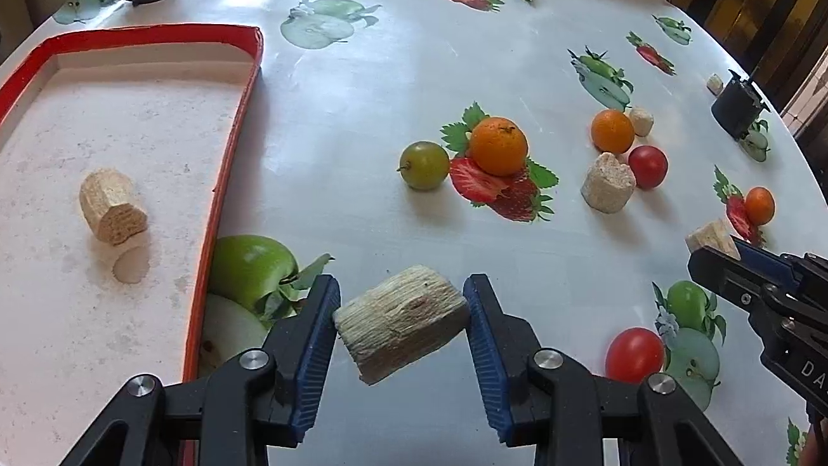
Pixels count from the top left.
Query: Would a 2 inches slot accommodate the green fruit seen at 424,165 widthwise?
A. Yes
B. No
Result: A.
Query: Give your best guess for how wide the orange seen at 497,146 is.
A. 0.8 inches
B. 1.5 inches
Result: B.
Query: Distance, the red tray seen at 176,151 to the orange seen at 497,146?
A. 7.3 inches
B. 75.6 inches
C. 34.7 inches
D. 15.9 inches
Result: A.
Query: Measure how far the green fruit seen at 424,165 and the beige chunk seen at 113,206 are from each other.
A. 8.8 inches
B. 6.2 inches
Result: B.
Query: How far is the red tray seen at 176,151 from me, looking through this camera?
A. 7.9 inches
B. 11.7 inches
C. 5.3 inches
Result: A.
